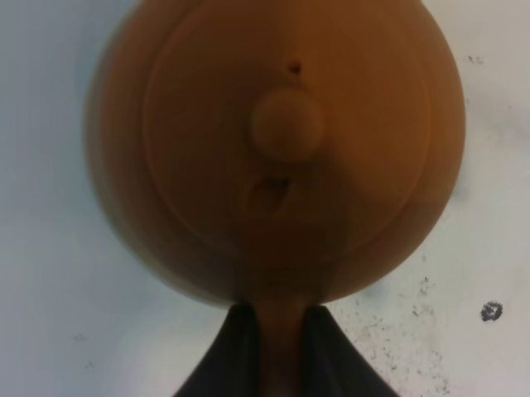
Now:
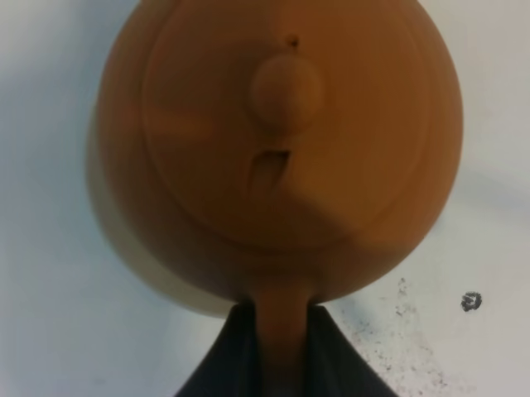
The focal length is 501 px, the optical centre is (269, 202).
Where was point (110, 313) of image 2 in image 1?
[103, 268]
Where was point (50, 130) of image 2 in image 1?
[60, 49]
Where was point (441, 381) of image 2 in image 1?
[445, 388]
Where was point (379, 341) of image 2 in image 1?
[389, 339]
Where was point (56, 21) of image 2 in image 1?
out of view
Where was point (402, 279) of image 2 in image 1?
[426, 279]
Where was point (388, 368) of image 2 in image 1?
[393, 368]
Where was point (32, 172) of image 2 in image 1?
[33, 95]
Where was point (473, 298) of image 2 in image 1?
[494, 309]
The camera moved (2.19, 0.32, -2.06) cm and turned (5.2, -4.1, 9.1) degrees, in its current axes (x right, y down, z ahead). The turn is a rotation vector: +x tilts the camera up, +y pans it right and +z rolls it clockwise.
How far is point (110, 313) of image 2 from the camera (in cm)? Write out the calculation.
Match in image 1: (103, 268)
Lens distortion: small
Without the rotation = (103, 268) rotated by (-5.2, 4.1, -9.1) degrees = (155, 336)
Disparity in x = 155 - 110 = 45 px
Pixels from centre = 155 - 269 = -114 px
Depth = (focal length * move right - pixels from centre * move ahead) / disparity = (501 * 2.19 - (-114) * (-2.06)) / 45 = (1097.19 - 234.84) / 45 = 862.35 / 45 = 19.2 cm
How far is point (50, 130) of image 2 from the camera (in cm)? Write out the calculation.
Match in image 1: (60, 49)
Lens distortion: small
Without the rotation = (60, 49) rotated by (-5.2, 4.1, -9.1) degrees = (88, 131)
Disparity in x = 88 - 50 = 38 px
Pixels from centre = 88 - 269 = -181 px
Depth = (focal length * move right - pixels from centre * move ahead) / disparity = (501 * 2.19 - (-181) * (-2.06)) / 38 = (1097.19 - 372.86) / 38 = 724.33 / 38 = 19.1 cm
